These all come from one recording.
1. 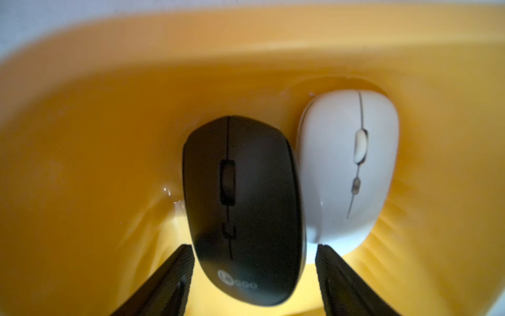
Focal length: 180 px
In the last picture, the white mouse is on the right.
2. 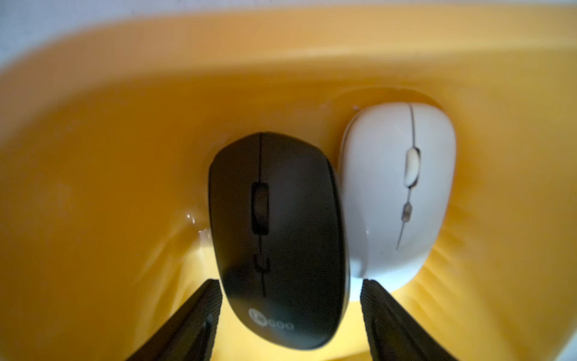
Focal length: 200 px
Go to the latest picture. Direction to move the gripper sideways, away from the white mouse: left.
